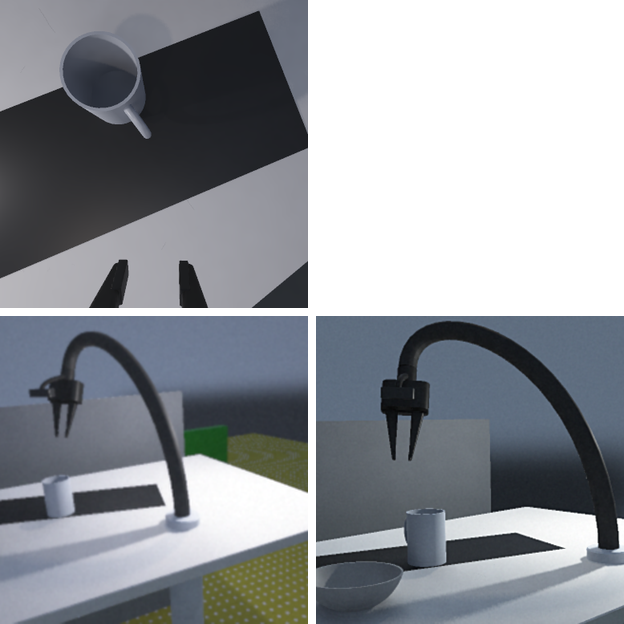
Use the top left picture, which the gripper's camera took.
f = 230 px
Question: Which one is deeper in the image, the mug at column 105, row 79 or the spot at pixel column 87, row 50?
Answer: The mug at column 105, row 79.

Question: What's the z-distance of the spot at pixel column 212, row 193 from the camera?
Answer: Around 12.7 in.

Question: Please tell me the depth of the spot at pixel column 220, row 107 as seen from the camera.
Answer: Around 12.6 in.

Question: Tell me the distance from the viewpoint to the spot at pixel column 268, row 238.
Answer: Around 12.6 in.

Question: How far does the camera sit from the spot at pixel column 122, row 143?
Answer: Around 12.7 in.

